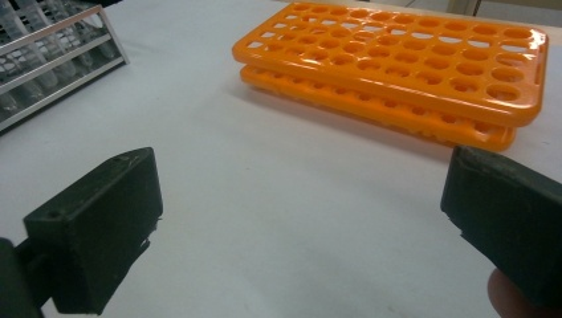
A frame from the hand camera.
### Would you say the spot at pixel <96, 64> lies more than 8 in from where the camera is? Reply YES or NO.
YES.

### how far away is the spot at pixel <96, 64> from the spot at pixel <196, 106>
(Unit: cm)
From the spot at pixel <196, 106> to the spot at pixel <96, 64> it is 17 cm.

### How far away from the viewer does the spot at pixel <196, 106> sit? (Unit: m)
Seen from the camera, the spot at pixel <196, 106> lies at a depth of 0.30 m.

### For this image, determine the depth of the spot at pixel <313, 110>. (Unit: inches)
Measured from the camera, the spot at pixel <313, 110> is 11 in away.

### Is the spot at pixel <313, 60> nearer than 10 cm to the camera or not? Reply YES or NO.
NO.

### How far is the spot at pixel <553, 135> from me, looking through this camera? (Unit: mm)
The camera sees the spot at pixel <553, 135> at a depth of 218 mm.

